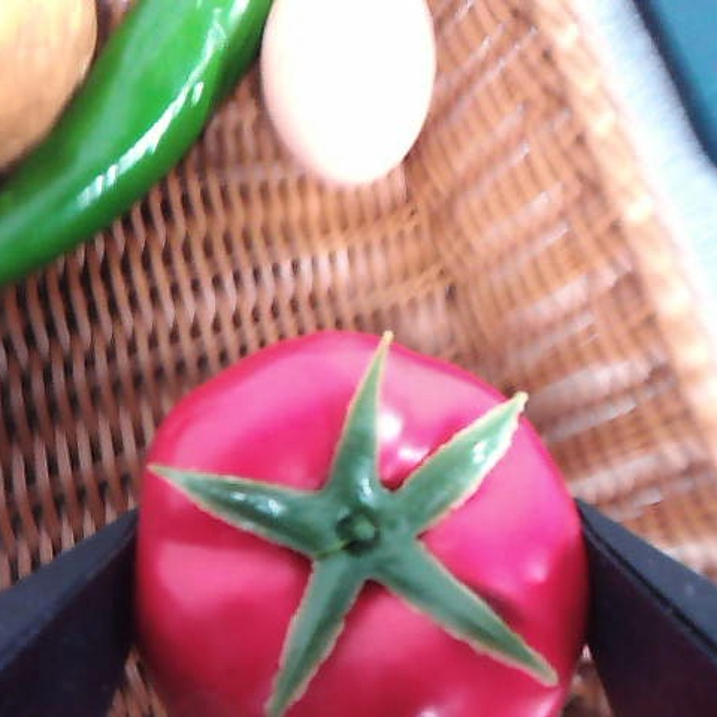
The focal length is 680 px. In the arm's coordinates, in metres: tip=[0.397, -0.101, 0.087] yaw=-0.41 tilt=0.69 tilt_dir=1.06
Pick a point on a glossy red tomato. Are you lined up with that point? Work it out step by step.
Glossy red tomato: at (365, 538)
Going straight down, the gripper lands at: (366, 522)
Gap right in the image ≈ -0.002 m
Gap up in the image ≈ -0.004 m
Image right, in the arm's axes = (cos(yaw), sin(yaw)) = (cos(-0.41), sin(-0.41)) = (0.917, -0.399)
Image up, in the arm's axes = (-sin(yaw), cos(yaw)) = (0.399, 0.917)
Move = gap right × image right + gap up × image up = -0.002 × (0.917, -0.399) + (-0.004) × (0.399, 0.917) = (-0.003, -0.003) m
Goal = tip + move = (0.397, -0.101) + (-0.003, -0.003) = (0.394, -0.104) m
Distance to move = √((-0.003)² + (-0.003)²) = 0.004 m
Lined up (within 0.02 m)? 0.004 < 0.02, so yes
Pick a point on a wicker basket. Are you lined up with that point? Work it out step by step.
Wicker basket: at (321, 256)
Going straight down, the gripper lands at: (366, 522)
Gap right in the image ≈ -0.008 m
Gap up in the image ≈ 0.076 m
Image right, in the arm's axes = (cos(yaw), sin(yaw)) = (cos(-0.41), sin(-0.41)) = (0.917, -0.399)
Image up, in the arm's axes = (-sin(yaw), cos(yaw)) = (0.399, 0.917)
Move = gap right × image right + gap up × image up = -0.008 × (0.917, -0.399) + 0.076 × (0.399, 0.917) = (0.023, 0.073) m
Goal = tip + move = (0.397, -0.101) + (0.023, 0.073) = (0.420, -0.028) m
Distance to move = √(0.023² + 0.073²) = 0.077 m
Lined up (within 0.02 m)? 0.077 ≥ 0.02, so no
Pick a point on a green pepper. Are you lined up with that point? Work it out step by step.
Green pepper: at (97, 150)
Going straight down, the gripper lands at: (366, 522)
Gap right in the image ≈ -0.062 m
Gap up in the image ≈ 0.088 m
Image right, in the arm's axes = (cos(yaw), sin(yaw)) = (cos(-0.41), sin(-0.41)) = (0.917, -0.399)
Image up, in the arm's axes = (-sin(yaw), cos(yaw)) = (0.399, 0.917)
Move = gap right × image right + gap up × image up = -0.062 × (0.917, -0.399) + 0.088 × (0.399, 0.917) = (-0.022, 0.105) m
Goal = tip + move = (0.397, -0.101) + (-0.022, 0.105) = (0.375, 0.004) m
Distance to move = √((-0.022)² + 0.105²) = 0.107 m
Lined up (within 0.02 m)? 0.107 ≥ 0.02, so no
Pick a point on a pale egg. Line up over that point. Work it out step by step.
Pale egg: at (348, 75)
Going straight down, the gripper lands at: (366, 522)
Gap right in the image ≈ -0.003 m
Gap up in the image ≈ 0.105 m
Image right, in the arm's axes = (cos(yaw), sin(yaw)) = (cos(-0.41), sin(-0.41)) = (0.917, -0.399)
Image up, in the arm's axes = (-sin(yaw), cos(yaw)) = (0.399, 0.917)
Move = gap right × image right + gap up × image up = -0.003 × (0.917, -0.399) + 0.105 × (0.399, 0.917) = (0.039, 0.097) m
Goal = tip + move = (0.397, -0.101) + (0.039, 0.097) = (0.436, -0.004) m
Distance to move = √(0.039² + 0.097²) = 0.105 m
Lined up to begin with (within 0.02 m)? 0.105 ≥ 0.02, so no
